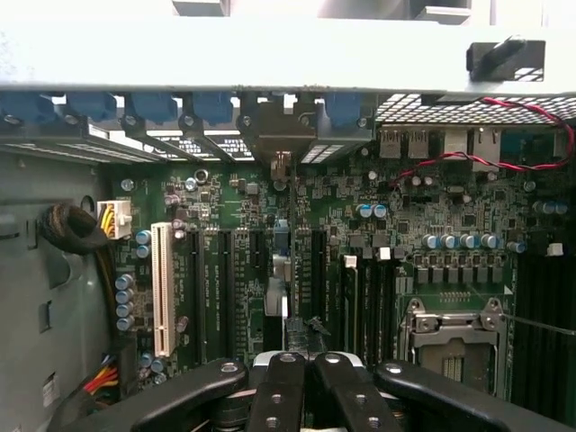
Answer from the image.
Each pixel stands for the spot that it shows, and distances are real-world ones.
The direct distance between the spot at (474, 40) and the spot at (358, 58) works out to 29mm.
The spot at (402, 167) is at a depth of 235mm.
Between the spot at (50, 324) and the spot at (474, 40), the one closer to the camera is the spot at (474, 40).
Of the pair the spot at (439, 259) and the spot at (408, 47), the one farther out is the spot at (439, 259).
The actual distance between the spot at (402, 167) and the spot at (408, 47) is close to 158mm.
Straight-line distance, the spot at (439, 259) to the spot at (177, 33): 217mm.
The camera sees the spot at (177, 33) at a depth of 82mm.
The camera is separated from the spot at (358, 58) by 84mm.
